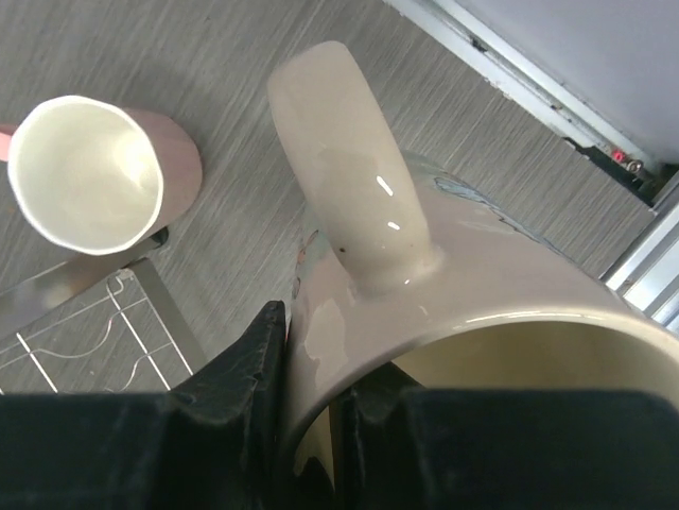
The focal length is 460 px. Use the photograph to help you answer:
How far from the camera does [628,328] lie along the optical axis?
7.9 centimetres

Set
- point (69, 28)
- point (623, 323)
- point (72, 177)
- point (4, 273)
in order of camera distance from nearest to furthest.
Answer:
point (623, 323), point (72, 177), point (69, 28), point (4, 273)

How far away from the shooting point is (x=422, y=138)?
0.341 m

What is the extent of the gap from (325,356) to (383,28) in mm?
298

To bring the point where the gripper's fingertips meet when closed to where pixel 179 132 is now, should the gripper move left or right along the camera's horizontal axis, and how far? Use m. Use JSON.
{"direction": "left", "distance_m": 0.095}

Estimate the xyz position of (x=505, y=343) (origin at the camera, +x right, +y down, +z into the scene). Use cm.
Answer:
(5.3, 2.8, 14.8)

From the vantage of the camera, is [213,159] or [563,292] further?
[213,159]

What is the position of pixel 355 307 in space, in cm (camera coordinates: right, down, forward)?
(0.3, 1.0, 8.9)

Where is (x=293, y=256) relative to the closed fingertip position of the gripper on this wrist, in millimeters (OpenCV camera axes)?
(-26, -19, 211)

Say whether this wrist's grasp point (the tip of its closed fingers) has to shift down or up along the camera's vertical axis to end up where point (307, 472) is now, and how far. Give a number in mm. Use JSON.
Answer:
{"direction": "down", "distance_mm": 24}

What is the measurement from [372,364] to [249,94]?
29.6cm

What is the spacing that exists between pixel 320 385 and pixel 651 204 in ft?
1.282

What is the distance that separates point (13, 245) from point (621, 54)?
453 mm

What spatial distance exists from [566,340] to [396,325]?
7.2 cm

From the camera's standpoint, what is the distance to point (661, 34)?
24.7 cm

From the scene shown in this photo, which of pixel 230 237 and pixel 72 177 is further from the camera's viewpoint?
pixel 230 237

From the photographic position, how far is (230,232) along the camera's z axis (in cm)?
35.5

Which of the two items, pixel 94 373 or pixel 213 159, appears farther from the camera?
pixel 94 373

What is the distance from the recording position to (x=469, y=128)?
34.0 cm

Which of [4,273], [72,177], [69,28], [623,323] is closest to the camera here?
[623,323]

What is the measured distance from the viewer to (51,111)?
0.741 ft

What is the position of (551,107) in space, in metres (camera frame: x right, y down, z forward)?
(0.174, -0.121, 0.386)

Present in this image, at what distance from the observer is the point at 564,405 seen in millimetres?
34

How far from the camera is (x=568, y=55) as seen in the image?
1.064 ft

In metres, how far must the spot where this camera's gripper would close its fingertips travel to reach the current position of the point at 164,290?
0.198

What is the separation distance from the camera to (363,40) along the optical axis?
1.066ft

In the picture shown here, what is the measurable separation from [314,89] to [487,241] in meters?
0.048
